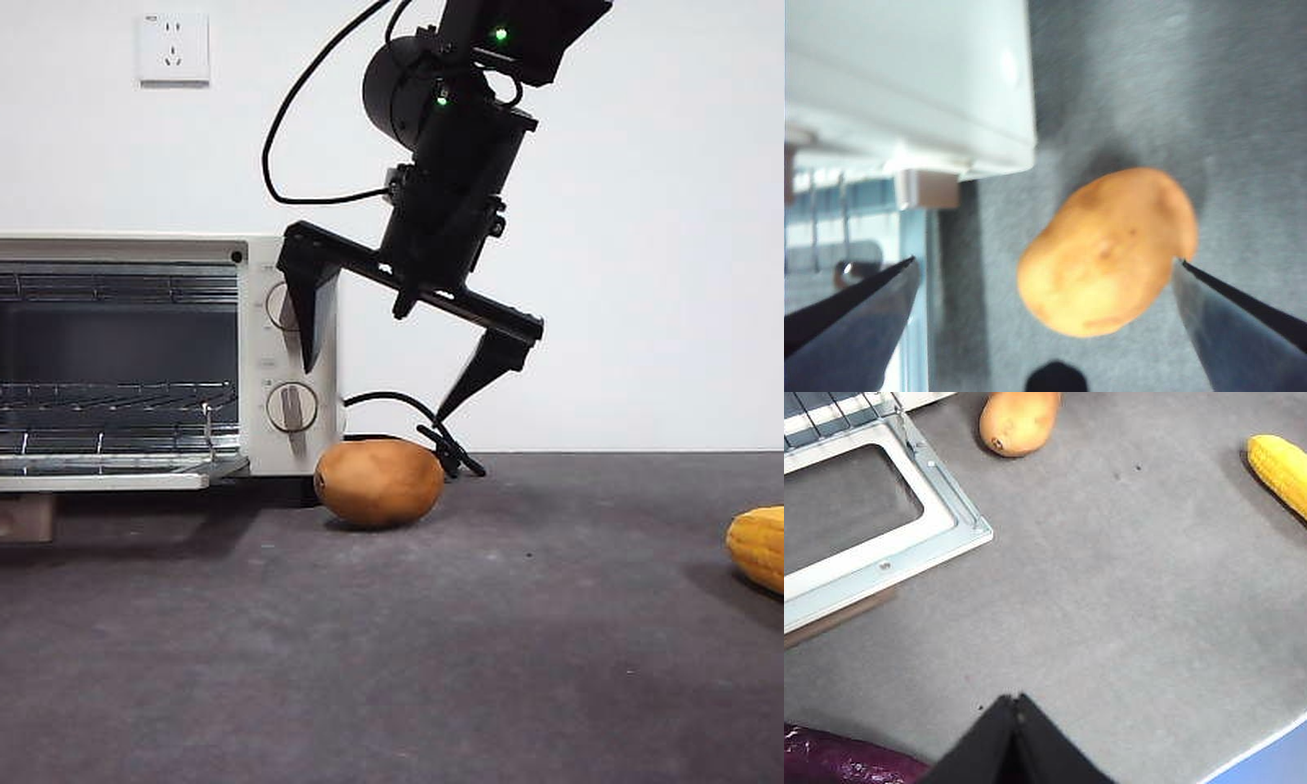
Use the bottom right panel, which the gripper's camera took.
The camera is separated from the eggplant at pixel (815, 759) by 38.8 cm.
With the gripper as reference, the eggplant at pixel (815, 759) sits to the left.
